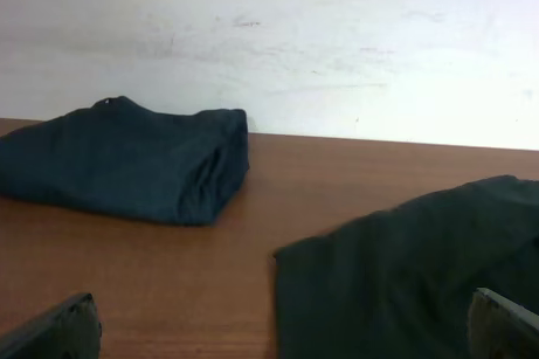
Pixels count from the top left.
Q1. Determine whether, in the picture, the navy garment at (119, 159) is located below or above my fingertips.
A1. Above.

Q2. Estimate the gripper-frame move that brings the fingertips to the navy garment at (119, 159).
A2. Left by 0.187 m, down by 0.096 m, forward by 0.317 m.

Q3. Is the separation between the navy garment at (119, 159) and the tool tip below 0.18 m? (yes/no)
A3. No.

